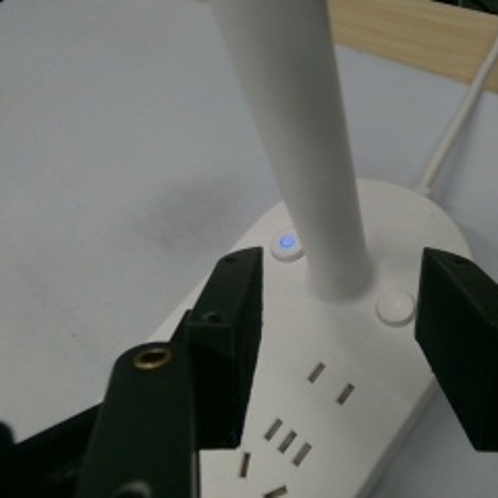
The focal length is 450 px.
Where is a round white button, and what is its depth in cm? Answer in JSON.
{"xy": [395, 306], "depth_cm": 16.4}
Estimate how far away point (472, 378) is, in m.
0.08
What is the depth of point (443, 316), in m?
0.09
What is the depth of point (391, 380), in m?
0.15
